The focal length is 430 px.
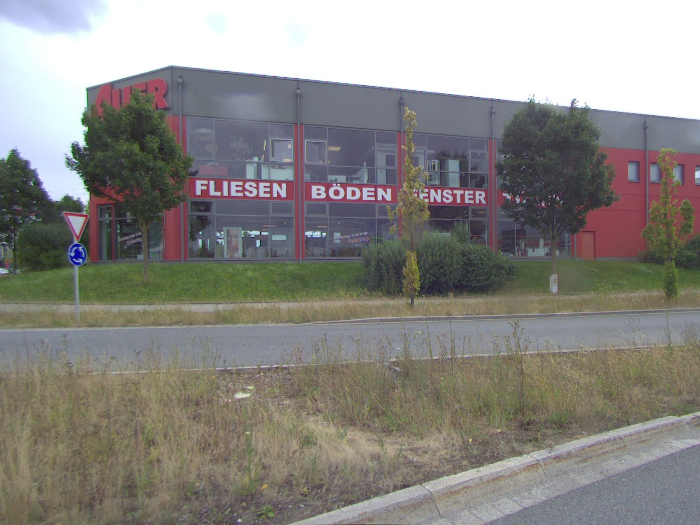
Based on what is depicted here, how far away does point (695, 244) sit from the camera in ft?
91.8

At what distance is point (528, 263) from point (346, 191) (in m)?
12.3

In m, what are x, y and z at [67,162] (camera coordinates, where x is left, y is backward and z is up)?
(11.49, -18.04, 3.89)

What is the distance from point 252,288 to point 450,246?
8963mm

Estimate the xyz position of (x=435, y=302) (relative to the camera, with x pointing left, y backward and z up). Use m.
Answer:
(-3.02, -14.96, -1.33)

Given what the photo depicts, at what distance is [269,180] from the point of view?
85.9 ft

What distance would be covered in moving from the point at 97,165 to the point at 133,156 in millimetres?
1499

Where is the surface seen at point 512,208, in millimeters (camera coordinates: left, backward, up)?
(-9730, -25395, 3103)

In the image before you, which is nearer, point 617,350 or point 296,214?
point 617,350

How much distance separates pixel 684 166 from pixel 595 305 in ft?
94.1

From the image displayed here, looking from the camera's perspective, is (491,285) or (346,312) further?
(491,285)

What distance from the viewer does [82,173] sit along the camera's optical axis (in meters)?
17.6

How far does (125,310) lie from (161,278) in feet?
21.4

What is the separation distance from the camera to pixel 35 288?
18142 mm

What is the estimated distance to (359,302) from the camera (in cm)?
1416

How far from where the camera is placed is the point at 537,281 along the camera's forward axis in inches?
886

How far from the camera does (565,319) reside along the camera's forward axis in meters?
11.7

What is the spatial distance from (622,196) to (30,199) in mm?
44078

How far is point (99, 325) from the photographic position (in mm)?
10232

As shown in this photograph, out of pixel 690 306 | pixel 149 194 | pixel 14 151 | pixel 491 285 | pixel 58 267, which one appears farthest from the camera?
pixel 14 151

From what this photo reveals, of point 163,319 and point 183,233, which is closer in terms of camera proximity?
point 163,319

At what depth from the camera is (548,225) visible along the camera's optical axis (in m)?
24.0

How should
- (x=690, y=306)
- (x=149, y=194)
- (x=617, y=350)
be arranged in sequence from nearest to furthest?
(x=617, y=350) → (x=690, y=306) → (x=149, y=194)
